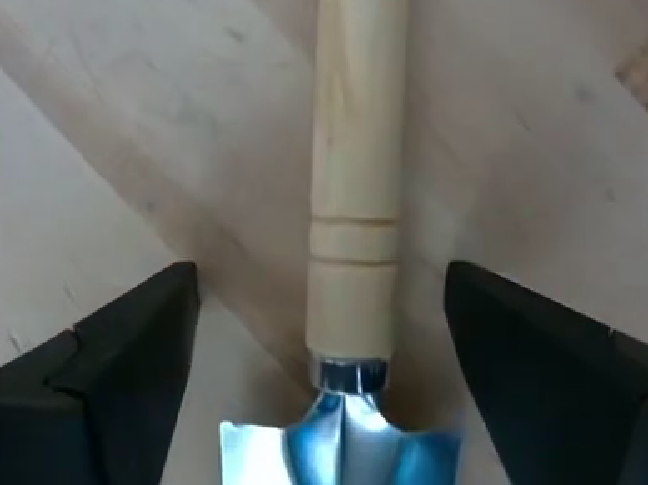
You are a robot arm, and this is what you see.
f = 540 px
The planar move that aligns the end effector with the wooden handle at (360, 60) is 0.4 cm right and 4.5 cm up.
